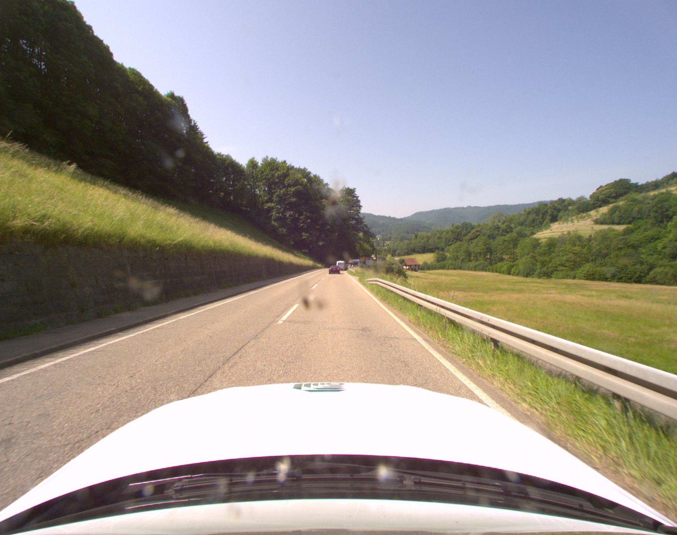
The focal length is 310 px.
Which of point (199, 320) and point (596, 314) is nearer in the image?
point (199, 320)

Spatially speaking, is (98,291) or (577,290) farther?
(577,290)

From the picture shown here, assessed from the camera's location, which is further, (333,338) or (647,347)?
(647,347)

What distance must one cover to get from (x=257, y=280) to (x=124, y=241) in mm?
16373

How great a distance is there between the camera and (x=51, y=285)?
7.12m

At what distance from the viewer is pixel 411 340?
21.3ft

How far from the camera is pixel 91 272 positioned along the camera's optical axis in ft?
27.8

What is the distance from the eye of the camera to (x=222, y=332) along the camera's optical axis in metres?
7.11

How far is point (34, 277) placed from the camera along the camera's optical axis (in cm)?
675

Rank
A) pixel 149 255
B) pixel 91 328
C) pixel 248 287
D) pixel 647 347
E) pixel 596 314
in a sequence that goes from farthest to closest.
pixel 596 314 > pixel 647 347 > pixel 248 287 > pixel 149 255 > pixel 91 328

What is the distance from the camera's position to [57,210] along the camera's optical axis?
7.95 m

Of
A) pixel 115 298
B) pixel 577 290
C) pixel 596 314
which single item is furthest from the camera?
pixel 577 290

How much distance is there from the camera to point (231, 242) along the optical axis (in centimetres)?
2116

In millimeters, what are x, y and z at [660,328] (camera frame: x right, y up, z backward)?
(35993, -6798, -38664)

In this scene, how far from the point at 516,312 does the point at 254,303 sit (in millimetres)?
49059

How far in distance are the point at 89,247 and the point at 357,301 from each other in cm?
934

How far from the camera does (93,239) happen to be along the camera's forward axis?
8.76 metres

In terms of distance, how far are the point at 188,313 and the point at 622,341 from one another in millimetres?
42505

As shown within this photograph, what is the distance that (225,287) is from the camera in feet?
61.1

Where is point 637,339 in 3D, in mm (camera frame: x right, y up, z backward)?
(30866, -7363, -35483)

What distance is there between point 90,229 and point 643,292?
320ft

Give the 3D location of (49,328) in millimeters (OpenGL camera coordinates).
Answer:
(-6830, -1412, -6888)

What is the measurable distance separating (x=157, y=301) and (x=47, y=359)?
256 inches
